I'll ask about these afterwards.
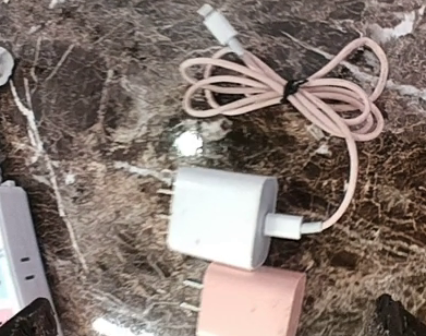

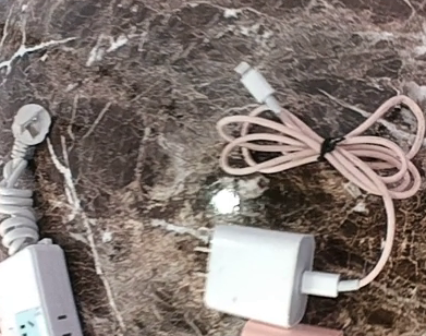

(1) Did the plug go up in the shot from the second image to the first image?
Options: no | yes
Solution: yes
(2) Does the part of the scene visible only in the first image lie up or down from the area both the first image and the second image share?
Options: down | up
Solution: down
